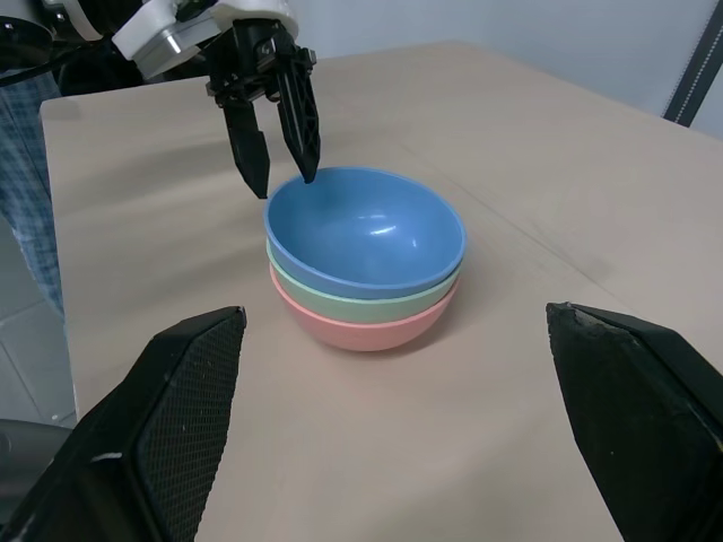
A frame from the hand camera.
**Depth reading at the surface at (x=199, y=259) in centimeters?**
38.0

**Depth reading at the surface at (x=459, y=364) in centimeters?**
30.3

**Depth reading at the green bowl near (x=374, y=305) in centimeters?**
24.7

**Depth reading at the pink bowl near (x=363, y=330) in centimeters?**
25.9

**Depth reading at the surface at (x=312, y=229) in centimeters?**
32.9

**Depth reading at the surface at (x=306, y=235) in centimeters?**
32.4

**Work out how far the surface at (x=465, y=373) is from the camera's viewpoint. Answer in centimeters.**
29.7

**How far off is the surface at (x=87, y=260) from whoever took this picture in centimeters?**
37.8

